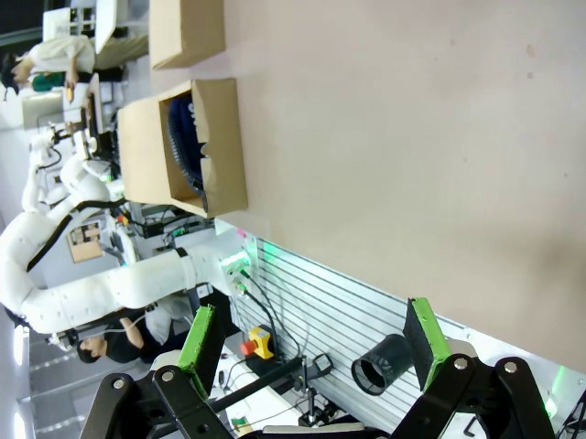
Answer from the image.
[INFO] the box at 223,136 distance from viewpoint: 58.1 cm
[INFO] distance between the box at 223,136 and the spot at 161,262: 41.3 cm
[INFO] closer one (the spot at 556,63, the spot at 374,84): the spot at 556,63
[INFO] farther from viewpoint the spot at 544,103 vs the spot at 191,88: the spot at 191,88
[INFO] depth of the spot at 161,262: 81.9 cm
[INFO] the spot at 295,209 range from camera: 51.6 cm
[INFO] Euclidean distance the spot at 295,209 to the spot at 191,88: 27.8 cm
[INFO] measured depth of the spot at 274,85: 47.7 cm
